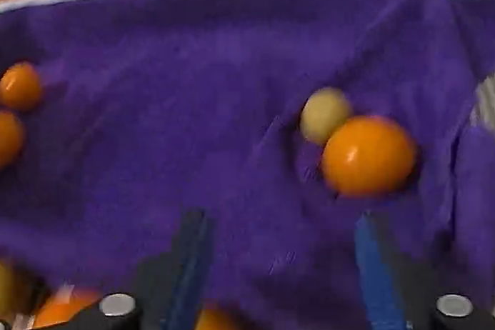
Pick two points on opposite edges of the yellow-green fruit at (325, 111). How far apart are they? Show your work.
Actual size ~ 2.7 cm
Edge pixels: (303, 135), (342, 94)
Size in the image = sqrt((342 - 303)**2 + (135 - 94)**2) = 57 px
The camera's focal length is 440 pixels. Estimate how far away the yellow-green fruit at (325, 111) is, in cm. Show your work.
Depth = focal length * actual size / size in the image = 440 * 2.7 / 57 = 20.8 cm
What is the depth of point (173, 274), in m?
0.086
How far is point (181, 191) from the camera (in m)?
0.203
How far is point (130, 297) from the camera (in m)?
0.077
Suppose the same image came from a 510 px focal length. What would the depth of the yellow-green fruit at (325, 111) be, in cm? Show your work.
Depth = focal length * actual size / size in the image = 510 * 2.7 / 57 = 24.2 cm
